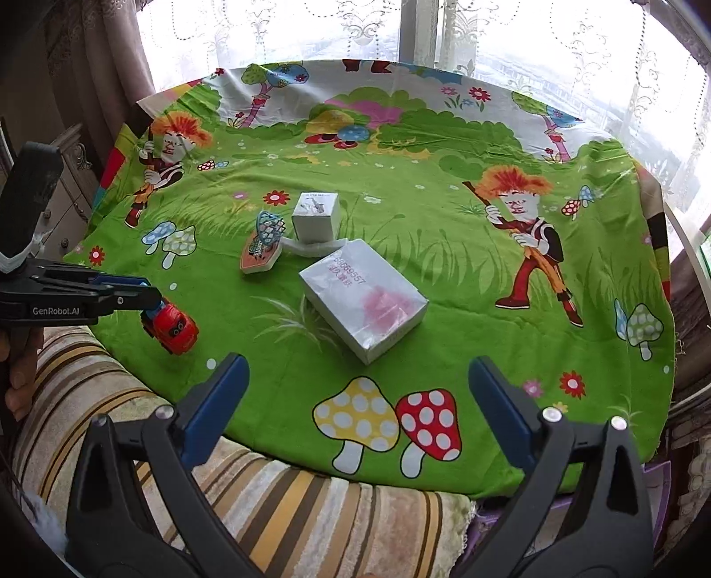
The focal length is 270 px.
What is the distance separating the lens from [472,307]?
0.790 ft

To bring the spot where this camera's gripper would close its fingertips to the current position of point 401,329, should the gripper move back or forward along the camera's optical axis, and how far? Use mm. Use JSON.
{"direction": "forward", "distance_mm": 73}

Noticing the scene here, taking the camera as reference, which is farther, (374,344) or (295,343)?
(295,343)

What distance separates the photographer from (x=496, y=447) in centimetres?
16.1

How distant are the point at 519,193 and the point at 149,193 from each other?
0.580m

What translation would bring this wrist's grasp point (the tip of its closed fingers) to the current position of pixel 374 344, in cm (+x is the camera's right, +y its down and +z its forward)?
(0.9, 1.1, 5.6)

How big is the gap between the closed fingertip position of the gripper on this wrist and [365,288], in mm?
87

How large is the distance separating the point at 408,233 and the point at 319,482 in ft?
0.828

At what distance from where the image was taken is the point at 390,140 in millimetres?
424

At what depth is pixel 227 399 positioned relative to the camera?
8.6cm

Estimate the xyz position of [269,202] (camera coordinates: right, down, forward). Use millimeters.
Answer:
(-117, -96, 335)

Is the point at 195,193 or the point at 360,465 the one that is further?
the point at 195,193

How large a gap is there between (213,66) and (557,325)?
87.2cm

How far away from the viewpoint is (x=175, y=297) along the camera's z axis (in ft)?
0.800

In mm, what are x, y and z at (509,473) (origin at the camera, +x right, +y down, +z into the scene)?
(114, 150, 144)

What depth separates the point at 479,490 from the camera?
143mm

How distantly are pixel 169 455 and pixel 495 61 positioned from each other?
2.180ft

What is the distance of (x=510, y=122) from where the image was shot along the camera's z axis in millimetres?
392

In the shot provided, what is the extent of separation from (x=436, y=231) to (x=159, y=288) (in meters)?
0.327

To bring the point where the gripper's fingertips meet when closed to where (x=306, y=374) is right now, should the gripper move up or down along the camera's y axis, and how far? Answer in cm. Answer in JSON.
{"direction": "down", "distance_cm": 4.1}

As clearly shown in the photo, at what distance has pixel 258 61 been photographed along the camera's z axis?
484 mm

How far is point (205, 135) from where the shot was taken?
415mm

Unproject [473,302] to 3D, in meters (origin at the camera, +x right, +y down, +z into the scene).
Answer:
(0.109, 0.025, 0.244)

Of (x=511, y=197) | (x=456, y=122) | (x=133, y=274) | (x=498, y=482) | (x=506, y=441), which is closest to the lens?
(x=506, y=441)

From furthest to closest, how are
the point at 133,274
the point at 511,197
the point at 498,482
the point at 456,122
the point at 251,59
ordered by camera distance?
the point at 251,59 → the point at 456,122 → the point at 511,197 → the point at 133,274 → the point at 498,482

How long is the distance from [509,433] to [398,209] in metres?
0.289

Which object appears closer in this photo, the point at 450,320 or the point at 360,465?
the point at 360,465
